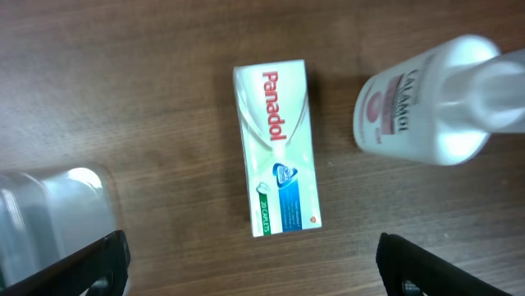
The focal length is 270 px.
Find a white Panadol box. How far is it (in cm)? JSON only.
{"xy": [271, 83], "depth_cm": 18.8}
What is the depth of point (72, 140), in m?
0.206
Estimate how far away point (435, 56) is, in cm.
12.8
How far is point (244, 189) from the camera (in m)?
0.215
